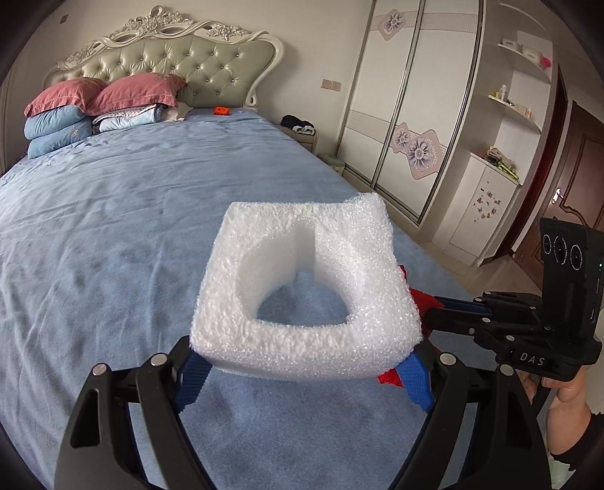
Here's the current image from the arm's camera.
Please report the distance between the lens and the surface at x=188, y=418. In m, please. Digits only.
0.124
distance camera the surface at x=361, y=186
In m, please. Digits only.
1.930
Find the distance between the surface at x=265, y=332 and the camera. In m, please. Digits only.
0.075
What is the depth value of the surface at x=164, y=108? In m, please. Digits only.
1.001
need distance the surface at x=361, y=186 to the surface at x=361, y=417
In m, please. Digits only.
1.973
